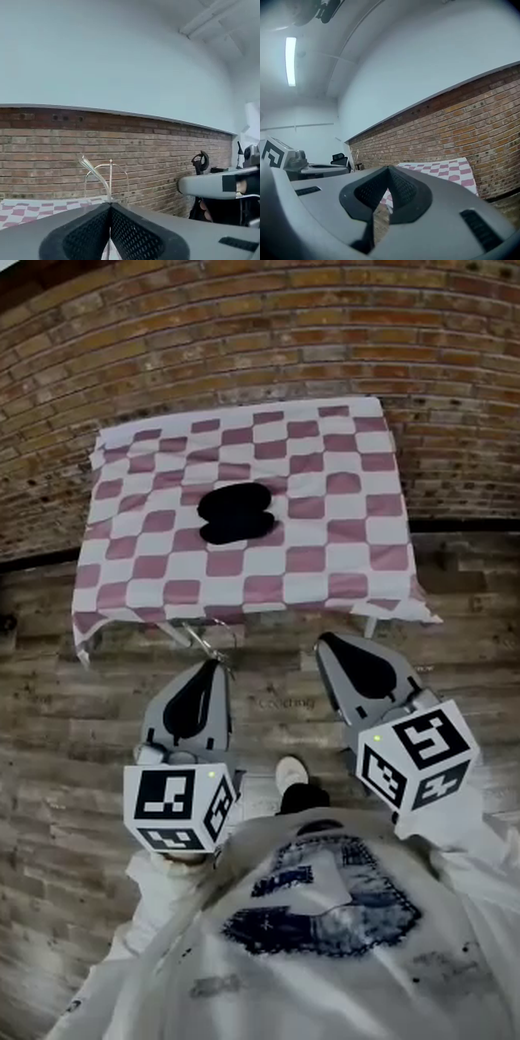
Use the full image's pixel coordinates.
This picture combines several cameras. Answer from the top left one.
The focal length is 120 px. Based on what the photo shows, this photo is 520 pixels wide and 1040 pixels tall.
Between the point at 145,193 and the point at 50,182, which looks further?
the point at 145,193

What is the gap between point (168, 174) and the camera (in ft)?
4.101

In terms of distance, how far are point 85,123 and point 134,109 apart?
394 millimetres

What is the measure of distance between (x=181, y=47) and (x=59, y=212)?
2.086 metres

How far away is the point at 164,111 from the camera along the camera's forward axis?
1.114 meters

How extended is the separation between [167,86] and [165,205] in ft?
4.105

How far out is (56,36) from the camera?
27.67 inches

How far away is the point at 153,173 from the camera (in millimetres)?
1155

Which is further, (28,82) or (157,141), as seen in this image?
(157,141)

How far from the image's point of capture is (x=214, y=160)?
1.803 metres

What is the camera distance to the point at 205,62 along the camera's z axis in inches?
67.03

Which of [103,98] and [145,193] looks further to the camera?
[145,193]

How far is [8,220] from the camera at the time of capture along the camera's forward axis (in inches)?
13.46

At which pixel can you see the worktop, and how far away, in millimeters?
(19, 212), 435 millimeters

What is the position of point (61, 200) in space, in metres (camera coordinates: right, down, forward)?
(-0.481, 0.511, 0.702)

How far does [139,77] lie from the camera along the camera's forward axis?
1.014 m

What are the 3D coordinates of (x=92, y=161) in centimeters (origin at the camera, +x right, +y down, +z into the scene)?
(-28.4, 24.4, 87.8)

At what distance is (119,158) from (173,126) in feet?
2.401
